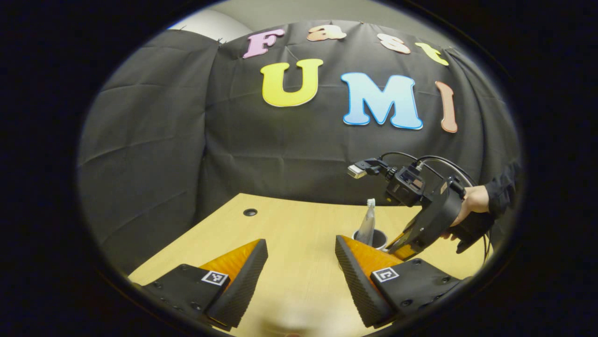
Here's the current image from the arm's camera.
Between the spot at (374, 88) and the spot at (279, 262), the one that comes first in depth is the spot at (279, 262).
The distance between the lens and the spot at (250, 151) is 0.764 metres.
The distance of the spot at (374, 88) from the spot at (196, 84) is about 1.050 metres.
The vector from the spot at (219, 92) to the spot at (259, 141) has a length of 0.498 metres.
Along the camera's viewing axis, the spot at (259, 141) is 0.743 metres out.
The camera sees the spot at (219, 92) at a depth of 0.726 metres.
Measured point to point, the spot at (250, 151) and the spot at (388, 113) are 0.749 metres apart.
Along the camera's viewing axis, the spot at (388, 113) is 0.575 metres out.
